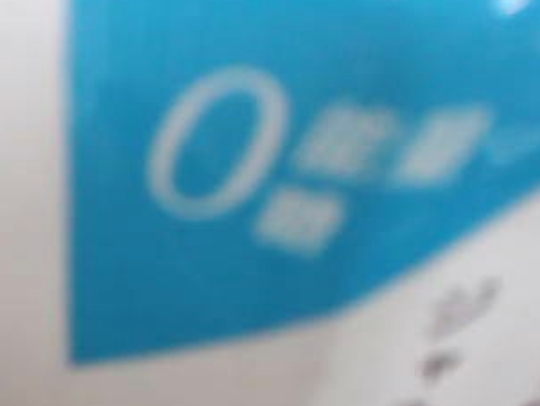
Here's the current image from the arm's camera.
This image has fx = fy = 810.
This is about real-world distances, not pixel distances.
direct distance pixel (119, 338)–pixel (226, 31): 20 millimeters
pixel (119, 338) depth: 44 millimeters
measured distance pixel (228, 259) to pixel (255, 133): 8 millimeters
